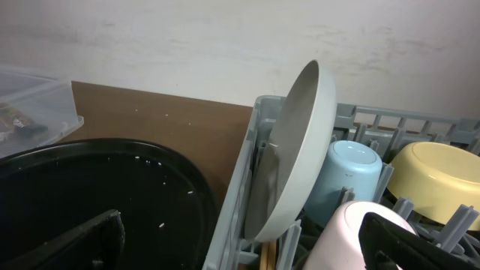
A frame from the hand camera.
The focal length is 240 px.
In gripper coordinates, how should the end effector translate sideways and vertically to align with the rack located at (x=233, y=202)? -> 0.4 centimeters to the left, 5.6 centimeters down
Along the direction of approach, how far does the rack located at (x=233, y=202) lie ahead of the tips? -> roughly 8.0 centimeters
